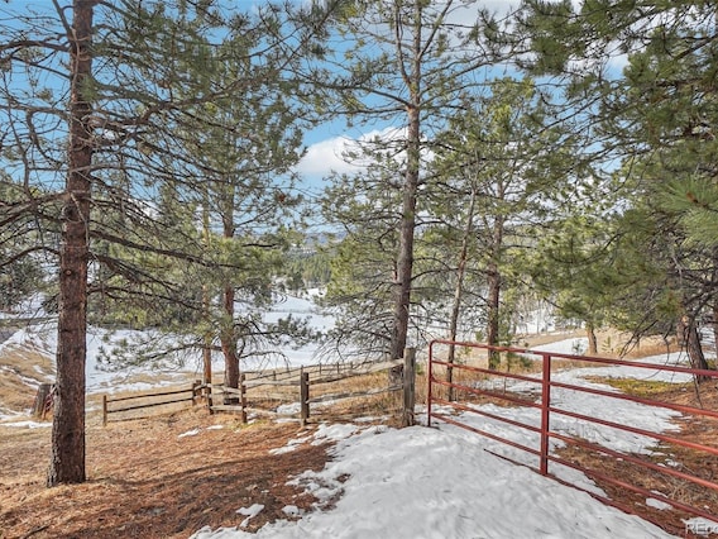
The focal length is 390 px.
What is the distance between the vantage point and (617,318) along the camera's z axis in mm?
7230

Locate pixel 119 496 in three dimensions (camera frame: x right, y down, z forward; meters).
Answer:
(-2.88, 2.73, 4.75)

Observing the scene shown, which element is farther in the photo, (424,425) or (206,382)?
(206,382)

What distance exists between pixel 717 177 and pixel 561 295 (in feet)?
11.7

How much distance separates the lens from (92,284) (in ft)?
18.7

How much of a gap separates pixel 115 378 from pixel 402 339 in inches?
1003

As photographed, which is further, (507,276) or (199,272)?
(507,276)

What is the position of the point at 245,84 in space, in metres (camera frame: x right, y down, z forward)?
(-1.22, -2.00, 4.26)

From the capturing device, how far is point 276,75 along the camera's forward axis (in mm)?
4311

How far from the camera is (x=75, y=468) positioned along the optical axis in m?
5.29

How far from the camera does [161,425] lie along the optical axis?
33.6 ft

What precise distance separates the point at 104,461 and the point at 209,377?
460cm

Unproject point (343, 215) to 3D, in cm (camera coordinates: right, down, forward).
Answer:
(-31, -106, 779)

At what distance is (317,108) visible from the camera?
6.42 meters

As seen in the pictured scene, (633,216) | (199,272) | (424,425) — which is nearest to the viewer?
(633,216)

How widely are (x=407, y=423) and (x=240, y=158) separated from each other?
4119mm

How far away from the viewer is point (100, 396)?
791 inches

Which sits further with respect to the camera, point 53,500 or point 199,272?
point 199,272

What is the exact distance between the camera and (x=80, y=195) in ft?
15.6

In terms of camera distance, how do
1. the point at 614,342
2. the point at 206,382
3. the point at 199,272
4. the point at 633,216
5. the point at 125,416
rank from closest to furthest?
the point at 633,216, the point at 199,272, the point at 206,382, the point at 125,416, the point at 614,342

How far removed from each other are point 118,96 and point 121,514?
4330 mm

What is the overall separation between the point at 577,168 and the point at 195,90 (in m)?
4.10

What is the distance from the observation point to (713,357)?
624 inches
